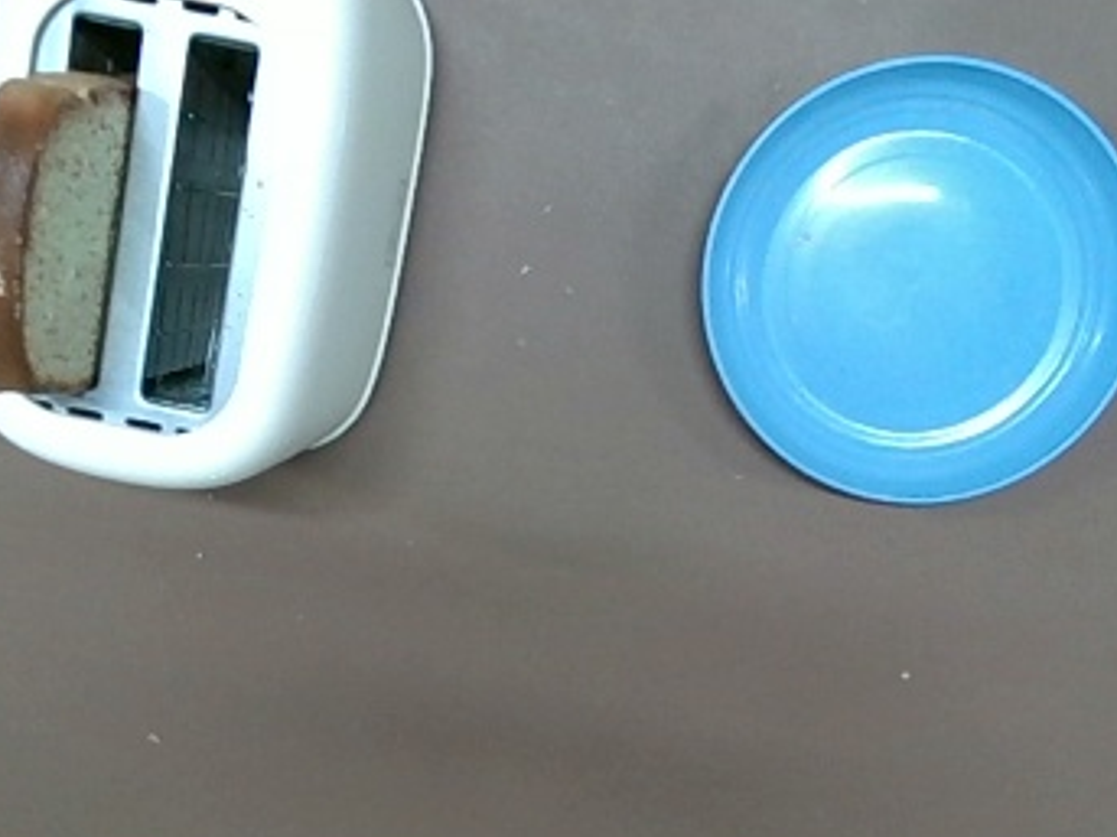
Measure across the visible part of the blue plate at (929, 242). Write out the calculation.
Physical span ≈ 19.7 cm
Opposite edges: (926, 60), (926, 503)
Span in pixels = 503 - 60 = 443 px
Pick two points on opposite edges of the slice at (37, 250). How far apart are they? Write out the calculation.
Physical span ≈ 10.0 cm
Opposite edges: (19, 389), (61, 72)
Span in pixels = sqrt((61 - 19)^2 + (389 - 72)^2) = 320 px
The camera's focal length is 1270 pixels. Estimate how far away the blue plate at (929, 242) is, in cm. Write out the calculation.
Distance = focal length * physical span / span in pixels = 1270 * 19.7 / 443 = 56.5 cm
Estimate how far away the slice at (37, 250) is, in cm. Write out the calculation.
Distance = focal length * physical span / span in pixels = 1270 * 10.0 / 320 = 39.7 cm
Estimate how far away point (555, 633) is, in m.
0.624
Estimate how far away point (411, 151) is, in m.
0.561
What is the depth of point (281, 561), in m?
0.627
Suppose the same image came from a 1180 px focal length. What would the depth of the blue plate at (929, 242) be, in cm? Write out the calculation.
Distance = focal length * physical span / span in pixels = 1180 * 19.7 / 443 = 52.5 cm
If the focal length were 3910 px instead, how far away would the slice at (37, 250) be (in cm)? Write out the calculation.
Distance = focal length * physical span / span in pixels = 3910 * 10.0 / 320 = 122.2 cm
